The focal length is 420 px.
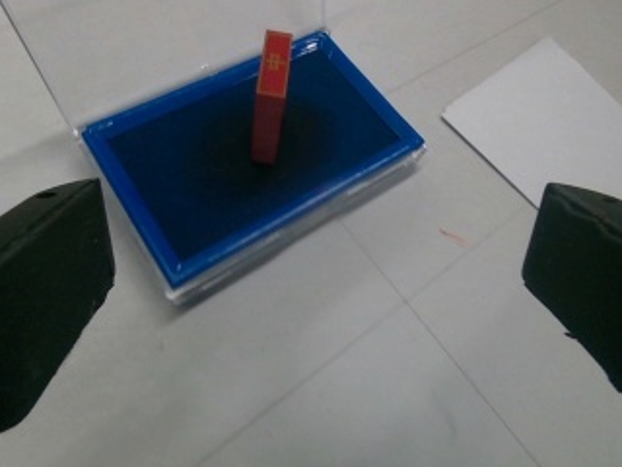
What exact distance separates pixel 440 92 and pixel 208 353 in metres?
0.185

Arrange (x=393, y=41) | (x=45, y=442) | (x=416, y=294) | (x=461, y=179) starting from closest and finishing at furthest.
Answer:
1. (x=45, y=442)
2. (x=416, y=294)
3. (x=461, y=179)
4. (x=393, y=41)

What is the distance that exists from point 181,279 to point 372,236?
87 millimetres

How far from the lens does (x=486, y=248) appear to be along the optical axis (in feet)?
0.660

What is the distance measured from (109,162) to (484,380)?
0.179 m

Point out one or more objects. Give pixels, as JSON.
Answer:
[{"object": "blue-lined clear case", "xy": [170, 146]}]

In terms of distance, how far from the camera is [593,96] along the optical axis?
256mm

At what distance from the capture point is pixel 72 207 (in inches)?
2.84

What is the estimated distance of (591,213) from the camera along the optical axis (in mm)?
75

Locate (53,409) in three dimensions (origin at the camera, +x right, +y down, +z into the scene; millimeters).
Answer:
(-91, 63, 143)

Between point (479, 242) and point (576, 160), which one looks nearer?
point (479, 242)

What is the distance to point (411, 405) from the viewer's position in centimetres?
16.6

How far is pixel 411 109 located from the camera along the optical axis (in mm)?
230

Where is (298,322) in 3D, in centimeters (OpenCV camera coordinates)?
(-0.5, 3.6, 17.2)

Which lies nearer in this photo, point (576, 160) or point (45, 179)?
point (45, 179)

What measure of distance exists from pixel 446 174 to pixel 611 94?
5.16 inches

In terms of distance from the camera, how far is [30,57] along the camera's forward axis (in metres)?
0.203

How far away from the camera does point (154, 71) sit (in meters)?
0.213
